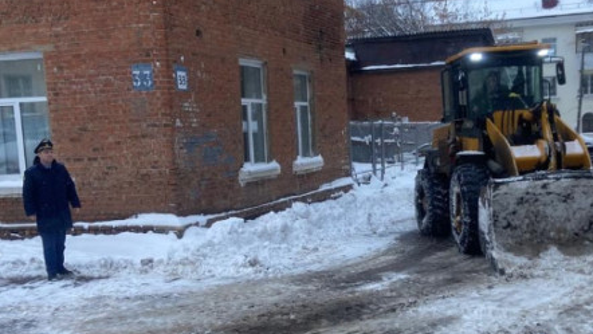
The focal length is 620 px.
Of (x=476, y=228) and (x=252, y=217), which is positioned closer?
(x=476, y=228)

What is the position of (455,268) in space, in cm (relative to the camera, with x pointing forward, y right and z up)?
(722, 187, -120)

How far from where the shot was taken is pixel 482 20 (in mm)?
43874

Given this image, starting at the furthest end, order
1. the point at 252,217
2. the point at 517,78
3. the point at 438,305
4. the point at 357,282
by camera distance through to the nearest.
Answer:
the point at 252,217 > the point at 517,78 > the point at 357,282 > the point at 438,305

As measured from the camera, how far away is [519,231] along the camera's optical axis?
22.2 feet

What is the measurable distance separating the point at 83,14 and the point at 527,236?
21.9 feet

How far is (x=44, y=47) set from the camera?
30.2ft

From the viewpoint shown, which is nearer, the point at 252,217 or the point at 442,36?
the point at 252,217

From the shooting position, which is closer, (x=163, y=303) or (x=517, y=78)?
(x=163, y=303)

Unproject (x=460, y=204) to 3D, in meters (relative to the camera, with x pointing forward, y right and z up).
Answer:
(7.81, 2.09, -0.48)

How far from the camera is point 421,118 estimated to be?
25.6 meters

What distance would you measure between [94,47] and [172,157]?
75.1 inches

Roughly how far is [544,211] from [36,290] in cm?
571

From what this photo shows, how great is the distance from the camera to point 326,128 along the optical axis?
531 inches

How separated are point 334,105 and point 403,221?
12.5 ft

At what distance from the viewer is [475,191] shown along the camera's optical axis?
749 centimetres

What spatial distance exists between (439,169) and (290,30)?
439 cm

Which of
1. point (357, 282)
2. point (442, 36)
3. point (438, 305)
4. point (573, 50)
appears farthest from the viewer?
point (573, 50)

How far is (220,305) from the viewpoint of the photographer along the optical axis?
6254 mm

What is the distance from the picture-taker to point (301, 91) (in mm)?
12852

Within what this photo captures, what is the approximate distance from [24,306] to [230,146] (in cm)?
427

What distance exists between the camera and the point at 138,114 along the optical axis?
8.92 metres

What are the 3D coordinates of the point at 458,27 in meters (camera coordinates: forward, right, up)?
(40.60, 10.69, 9.23)
